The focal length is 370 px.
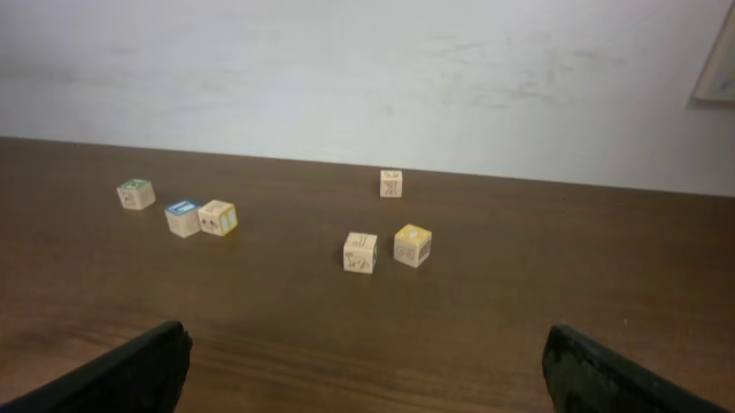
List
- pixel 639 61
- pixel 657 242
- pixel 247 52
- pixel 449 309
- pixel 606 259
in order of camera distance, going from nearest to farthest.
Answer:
pixel 449 309
pixel 606 259
pixel 657 242
pixel 639 61
pixel 247 52

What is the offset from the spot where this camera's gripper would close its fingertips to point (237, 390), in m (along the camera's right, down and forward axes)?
(-0.093, 0.101, 0.176)

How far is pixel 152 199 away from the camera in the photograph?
514 millimetres

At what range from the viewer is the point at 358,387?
27.5 centimetres

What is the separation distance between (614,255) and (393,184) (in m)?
0.283

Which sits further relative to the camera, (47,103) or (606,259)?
(47,103)

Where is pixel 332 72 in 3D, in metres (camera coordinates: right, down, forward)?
(-0.049, -0.206, 0.577)

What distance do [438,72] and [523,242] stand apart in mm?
276

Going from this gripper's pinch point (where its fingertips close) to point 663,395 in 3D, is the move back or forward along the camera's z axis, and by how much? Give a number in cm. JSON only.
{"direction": "back", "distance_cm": 3.5}

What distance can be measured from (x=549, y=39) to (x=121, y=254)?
604 millimetres

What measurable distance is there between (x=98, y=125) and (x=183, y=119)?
0.183 m

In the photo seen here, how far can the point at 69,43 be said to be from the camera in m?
0.626

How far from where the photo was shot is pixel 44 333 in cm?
31.3

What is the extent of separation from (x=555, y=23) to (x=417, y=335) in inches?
17.74

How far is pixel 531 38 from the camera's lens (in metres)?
0.509

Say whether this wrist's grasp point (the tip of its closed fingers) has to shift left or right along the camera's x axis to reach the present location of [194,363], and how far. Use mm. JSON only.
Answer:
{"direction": "left", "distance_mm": 133}

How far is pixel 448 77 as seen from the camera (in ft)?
1.809

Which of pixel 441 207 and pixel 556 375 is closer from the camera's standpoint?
pixel 556 375

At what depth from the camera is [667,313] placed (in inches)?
13.58

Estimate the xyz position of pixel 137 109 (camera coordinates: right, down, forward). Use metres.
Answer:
(-0.409, -0.173, 0.666)

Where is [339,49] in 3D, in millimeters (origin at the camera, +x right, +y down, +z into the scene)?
(-37, -234, 560)

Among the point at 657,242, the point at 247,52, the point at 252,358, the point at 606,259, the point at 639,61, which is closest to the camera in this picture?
the point at 252,358

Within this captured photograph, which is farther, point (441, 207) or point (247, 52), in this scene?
point (247, 52)

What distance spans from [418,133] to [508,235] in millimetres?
227

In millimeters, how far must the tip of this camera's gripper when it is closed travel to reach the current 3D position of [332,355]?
224

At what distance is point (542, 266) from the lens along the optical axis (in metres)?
0.405

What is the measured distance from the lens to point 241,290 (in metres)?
0.365
